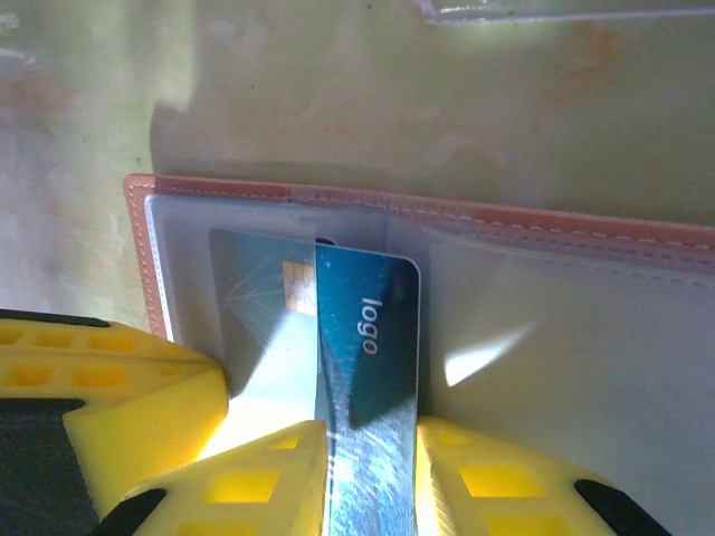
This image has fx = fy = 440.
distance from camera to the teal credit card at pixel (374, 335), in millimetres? 87 mm.
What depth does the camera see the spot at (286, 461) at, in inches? 2.8 in.
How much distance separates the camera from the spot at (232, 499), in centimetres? 7.2 cm.
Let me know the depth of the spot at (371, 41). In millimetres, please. 81 mm.
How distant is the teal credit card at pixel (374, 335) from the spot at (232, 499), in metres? 0.038 m.
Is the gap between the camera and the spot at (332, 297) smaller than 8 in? Yes.
